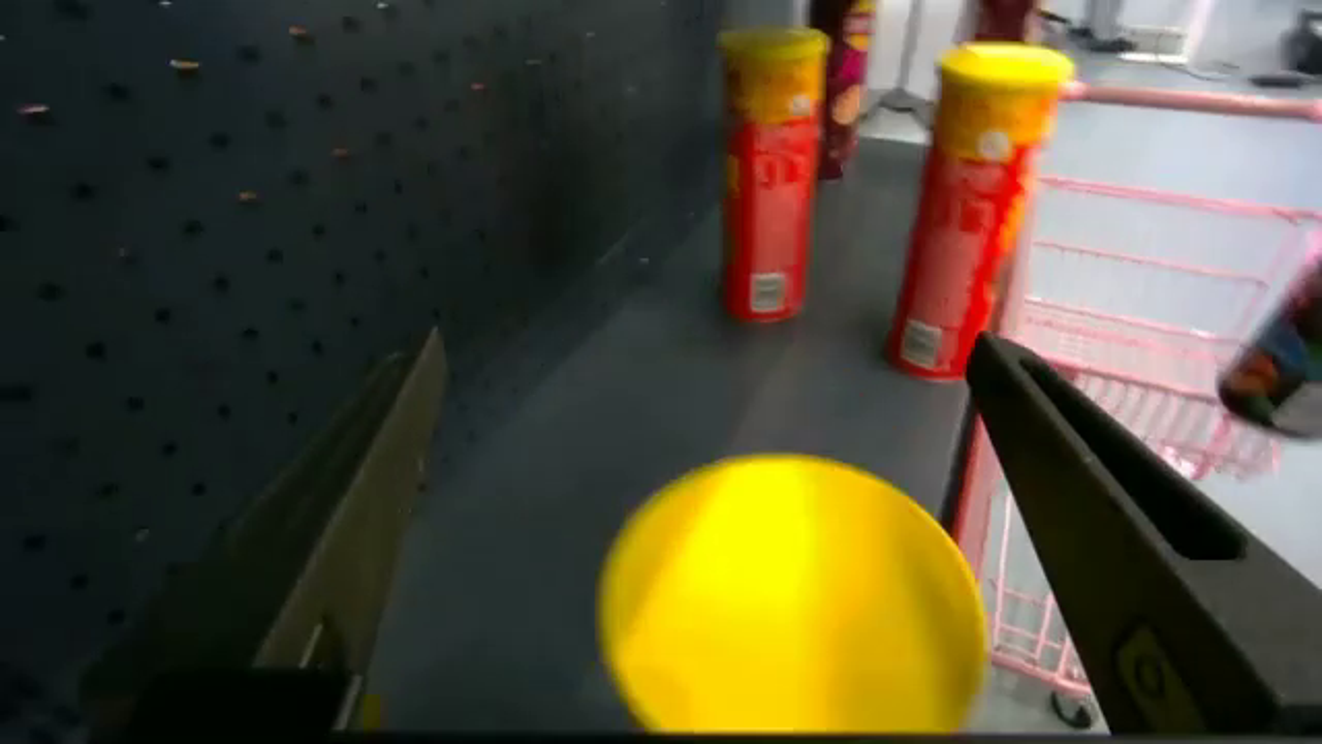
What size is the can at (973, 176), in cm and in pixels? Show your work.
Real size ≈ 21.8 cm
Opposite edges: (912, 374), (1014, 44)
Apparent size = √((1014 - 912)² + (374 - 44)²) = 345 px
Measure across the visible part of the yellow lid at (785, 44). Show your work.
Real size ≈ 7.3 cm
Opposite edges: (719, 44), (829, 44)
Apparent size = 829 - 719 = 110 px
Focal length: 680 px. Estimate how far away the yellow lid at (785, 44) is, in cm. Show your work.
Distance from the camera = focal length × real size / apparent size = 680 × 7.3 / 110 = 45.1 cm
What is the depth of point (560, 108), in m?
0.48
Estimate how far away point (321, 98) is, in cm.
31.3
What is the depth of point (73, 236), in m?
0.24
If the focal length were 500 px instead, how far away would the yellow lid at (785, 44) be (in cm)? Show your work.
Distance from the camera = focal length × real size / apparent size = 500 × 7.3 / 110 = 33.2 cm
